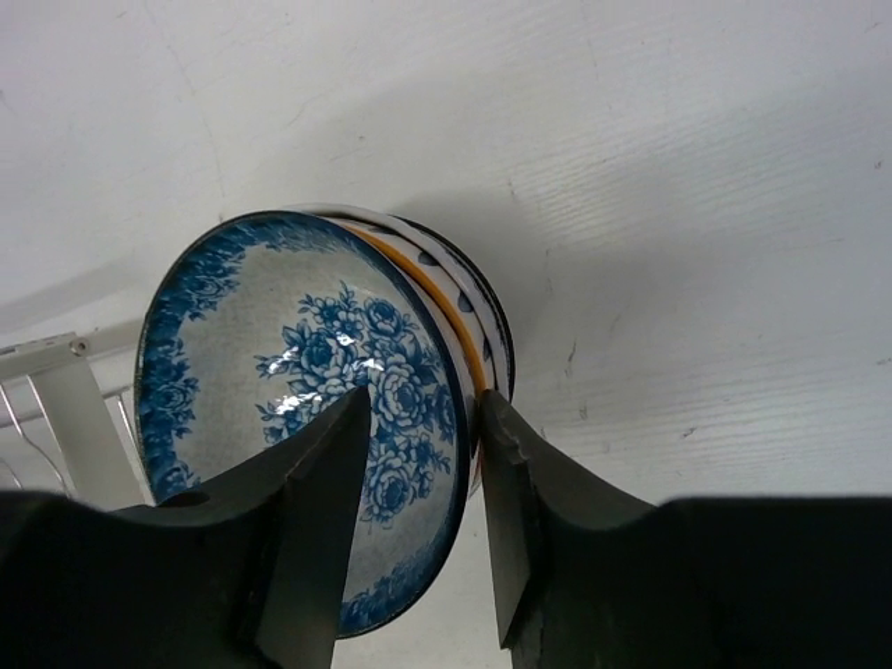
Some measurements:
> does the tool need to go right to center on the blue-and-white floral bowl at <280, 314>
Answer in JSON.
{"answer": false}
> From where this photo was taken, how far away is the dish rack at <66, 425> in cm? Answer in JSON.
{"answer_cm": 26.1}
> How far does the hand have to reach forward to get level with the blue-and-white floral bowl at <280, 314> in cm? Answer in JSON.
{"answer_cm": 4.3}
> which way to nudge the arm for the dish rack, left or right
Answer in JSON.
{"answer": "left"}
